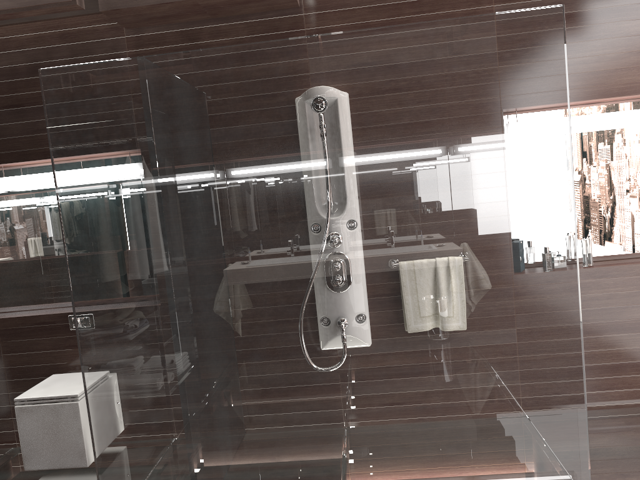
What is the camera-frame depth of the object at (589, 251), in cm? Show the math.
Edge pixels: (588, 233), (590, 266)
True size parallel to the image plane ≈ 18.8 cm
Apparent size = sqrt((590 - 588)^2 + (266 - 233)^2) = 33 px
Focal length ≈ 550 px
Depth = focal length * true size / apparent size = 550 * 18.8 / 33 = 313.3 cm
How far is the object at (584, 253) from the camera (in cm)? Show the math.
Edge pixels: (583, 238), (586, 267)
True size parallel to the image plane ≈ 16.5 cm
Apparent size = sqrt((586 - 583)^2 + (267 - 238)^2) = 29 px
Depth = focal length * true size / apparent size = 550 * 16.5 / 29 = 312.9 cm
